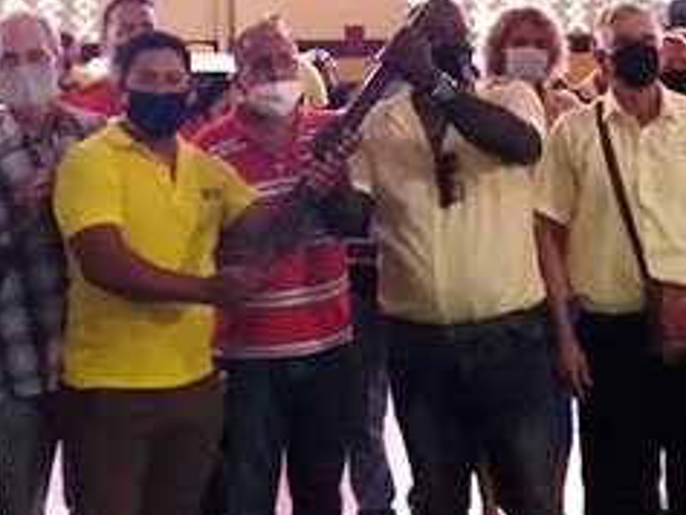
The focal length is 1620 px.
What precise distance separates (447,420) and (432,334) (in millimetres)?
230

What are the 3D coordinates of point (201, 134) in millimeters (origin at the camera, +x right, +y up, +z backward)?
(-373, 325, -4298)

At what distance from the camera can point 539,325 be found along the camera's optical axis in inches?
156

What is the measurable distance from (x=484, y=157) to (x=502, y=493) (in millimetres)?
822

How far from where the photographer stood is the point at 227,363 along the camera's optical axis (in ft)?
13.6

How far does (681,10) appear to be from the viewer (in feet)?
39.9

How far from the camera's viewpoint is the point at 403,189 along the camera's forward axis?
3.92 meters

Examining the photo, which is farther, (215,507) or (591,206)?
(215,507)

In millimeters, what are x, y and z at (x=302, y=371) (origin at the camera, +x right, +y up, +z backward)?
(-101, -289, -4115)

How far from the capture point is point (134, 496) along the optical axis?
3.60 meters

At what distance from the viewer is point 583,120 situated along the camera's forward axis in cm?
406

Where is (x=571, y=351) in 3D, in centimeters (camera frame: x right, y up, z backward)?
(57, -23, -401)

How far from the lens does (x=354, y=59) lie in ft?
49.2

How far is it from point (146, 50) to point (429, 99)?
2.23 feet

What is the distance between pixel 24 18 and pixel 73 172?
58cm

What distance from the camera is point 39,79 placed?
12.6 ft

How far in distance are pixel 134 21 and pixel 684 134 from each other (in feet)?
5.18

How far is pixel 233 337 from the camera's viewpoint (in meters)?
4.13

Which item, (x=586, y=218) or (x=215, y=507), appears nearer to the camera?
(x=586, y=218)

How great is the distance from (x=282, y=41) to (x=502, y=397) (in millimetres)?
1044
